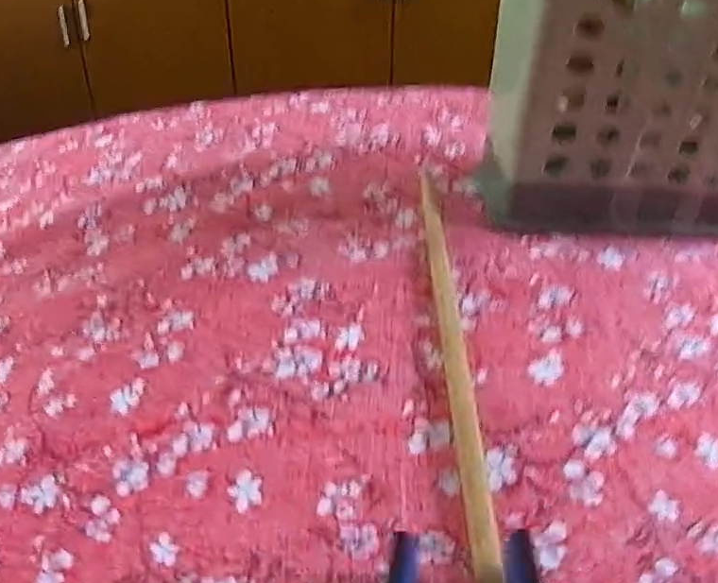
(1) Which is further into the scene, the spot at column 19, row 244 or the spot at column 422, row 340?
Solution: The spot at column 19, row 244 is farther.
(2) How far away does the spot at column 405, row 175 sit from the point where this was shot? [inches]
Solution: Roughly 10.3 in from the viewpoint.
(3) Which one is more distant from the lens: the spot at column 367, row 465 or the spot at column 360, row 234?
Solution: The spot at column 360, row 234 is further.
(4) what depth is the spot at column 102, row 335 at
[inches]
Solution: It's about 7.7 in away.
